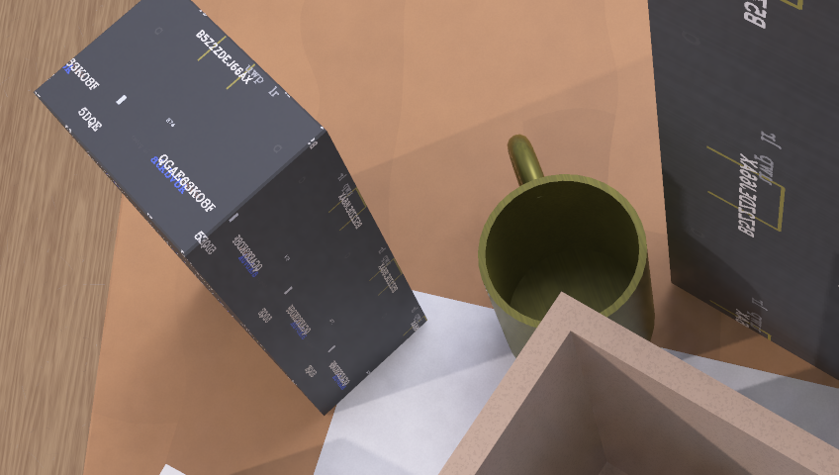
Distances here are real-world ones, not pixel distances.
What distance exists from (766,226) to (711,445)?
0.09 meters

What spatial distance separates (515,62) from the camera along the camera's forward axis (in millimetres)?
708

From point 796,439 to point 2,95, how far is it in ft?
5.27

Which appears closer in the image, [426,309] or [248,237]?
[248,237]

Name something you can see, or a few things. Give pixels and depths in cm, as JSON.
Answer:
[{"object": "mug", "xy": [563, 250], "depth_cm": 66.0}]

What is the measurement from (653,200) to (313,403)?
0.18 metres

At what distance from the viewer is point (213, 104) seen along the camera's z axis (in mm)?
505

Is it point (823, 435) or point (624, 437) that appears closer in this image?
point (624, 437)

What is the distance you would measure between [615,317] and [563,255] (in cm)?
9.0

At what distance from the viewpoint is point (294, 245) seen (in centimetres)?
53.1

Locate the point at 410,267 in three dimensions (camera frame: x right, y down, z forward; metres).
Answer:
(-0.004, 0.014, 0.676)

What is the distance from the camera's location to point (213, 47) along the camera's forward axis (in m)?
0.51

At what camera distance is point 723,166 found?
506 mm

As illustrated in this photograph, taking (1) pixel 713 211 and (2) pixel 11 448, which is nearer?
(1) pixel 713 211

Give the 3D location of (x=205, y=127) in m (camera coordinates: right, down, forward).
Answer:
(-0.073, -0.038, 0.502)

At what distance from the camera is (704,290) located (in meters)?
0.63

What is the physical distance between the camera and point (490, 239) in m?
0.59

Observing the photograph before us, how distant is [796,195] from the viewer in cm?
48.8
